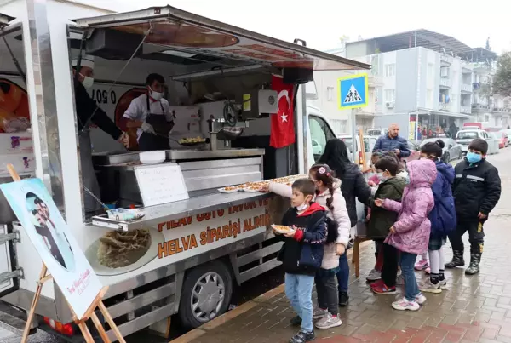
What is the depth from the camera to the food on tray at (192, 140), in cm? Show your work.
Opposite edges: (177, 141), (205, 138)
Real size parallel to the image plane ~ 37.2 cm
Size in pixels = sqrt((205 - 177)**2 + (141 - 138)**2) = 28 px
Focal length ~ 410 px
Distance from the camera = focal length * real size / size in pixels = 410 * 37.2 / 28 = 544.7 cm
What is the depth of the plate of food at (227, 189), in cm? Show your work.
Opposite edges: (218, 191), (239, 188)
Real size parallel to the image plane ~ 22.3 cm
Size in pixels = sqrt((239 - 218)**2 + (191 - 188)**2) = 21 px
Distance from the camera = focal length * real size / size in pixels = 410 * 22.3 / 21 = 435.4 cm
